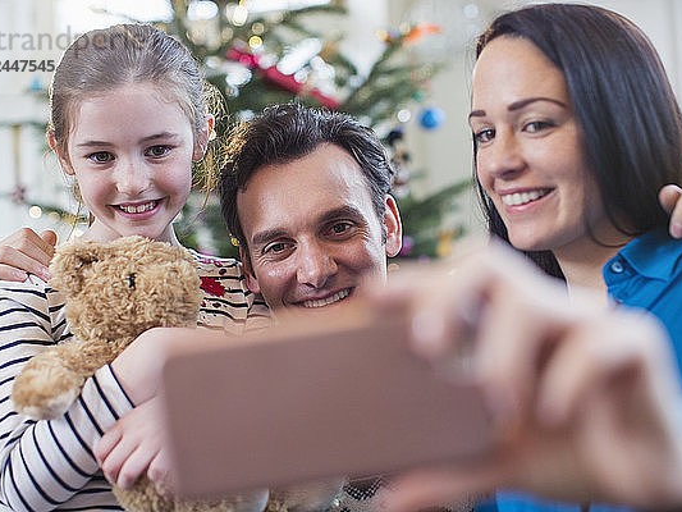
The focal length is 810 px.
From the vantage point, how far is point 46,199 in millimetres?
3617

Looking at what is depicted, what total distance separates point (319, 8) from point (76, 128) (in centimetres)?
155

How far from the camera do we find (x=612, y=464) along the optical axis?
0.44 meters

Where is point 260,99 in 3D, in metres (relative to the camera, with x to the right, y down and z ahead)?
(-0.23, -0.45, 2.33)

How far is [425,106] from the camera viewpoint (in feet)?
11.7

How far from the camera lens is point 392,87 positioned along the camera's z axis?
2.50 metres

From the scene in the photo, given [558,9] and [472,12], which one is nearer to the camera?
[558,9]

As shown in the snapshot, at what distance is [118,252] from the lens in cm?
92

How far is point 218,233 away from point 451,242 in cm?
97

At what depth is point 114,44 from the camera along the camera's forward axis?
3.84 ft

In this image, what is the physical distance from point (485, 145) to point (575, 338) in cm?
50

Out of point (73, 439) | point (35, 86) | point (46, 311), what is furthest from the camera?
point (35, 86)

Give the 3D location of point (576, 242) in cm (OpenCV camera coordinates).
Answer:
(26, -1, 88)

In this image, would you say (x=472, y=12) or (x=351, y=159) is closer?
(x=351, y=159)

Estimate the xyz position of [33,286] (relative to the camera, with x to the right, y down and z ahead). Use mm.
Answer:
(-394, 39, 1043)

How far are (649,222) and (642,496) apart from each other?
487mm

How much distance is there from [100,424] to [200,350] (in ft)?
1.30

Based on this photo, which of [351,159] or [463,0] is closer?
[351,159]

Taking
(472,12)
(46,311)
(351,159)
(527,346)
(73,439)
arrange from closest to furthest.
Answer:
(527,346)
(73,439)
(46,311)
(351,159)
(472,12)

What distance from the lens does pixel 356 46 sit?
4070 mm

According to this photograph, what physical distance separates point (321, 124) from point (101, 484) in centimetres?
62

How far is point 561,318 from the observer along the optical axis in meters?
0.44

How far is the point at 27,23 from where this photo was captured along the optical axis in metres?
3.34
